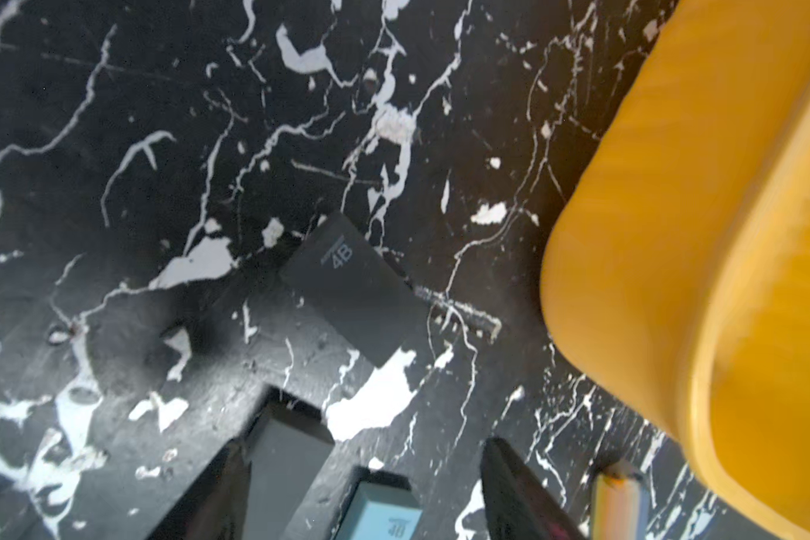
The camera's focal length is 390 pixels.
* **the dark grey eraser @ (286, 460) left-right relation to gripper:** Left.
* **the dark grey eraser @ (286, 460) depth value:** 12.2 centimeters.
* **fingers to the blue eraser @ (371, 533) forward along the approach axis:** 1.7 centimeters.
* **planar end effector move to the blue eraser @ (371, 533):** Right by 0.1 centimeters and down by 6.2 centimeters.
